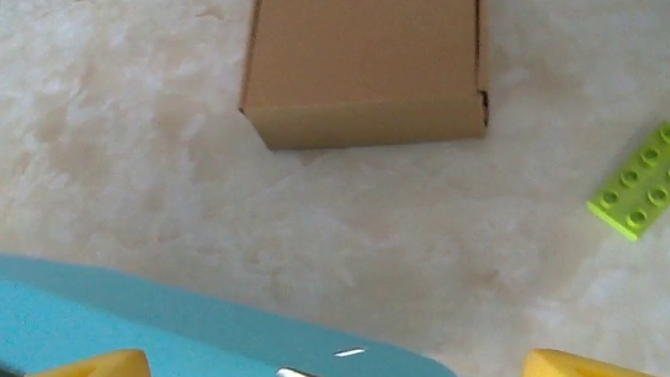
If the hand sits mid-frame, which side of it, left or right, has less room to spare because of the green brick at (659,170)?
right

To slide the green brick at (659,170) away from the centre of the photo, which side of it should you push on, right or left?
left

